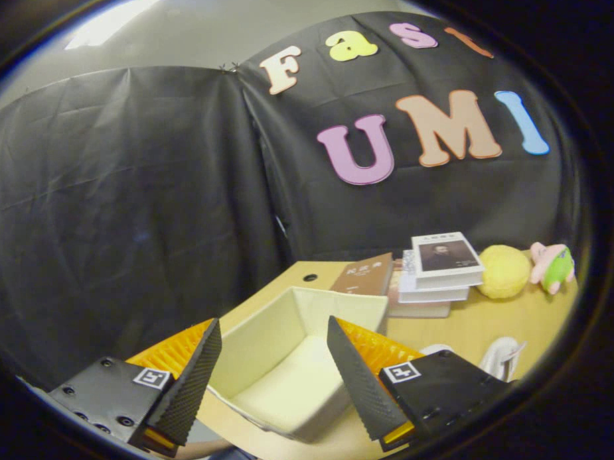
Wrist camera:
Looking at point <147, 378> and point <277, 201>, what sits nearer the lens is point <147, 378>.
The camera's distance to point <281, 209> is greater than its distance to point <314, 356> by 81.9 centimeters.
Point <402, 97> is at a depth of 69.8 centimeters.
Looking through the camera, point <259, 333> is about 32.6 centimeters away.
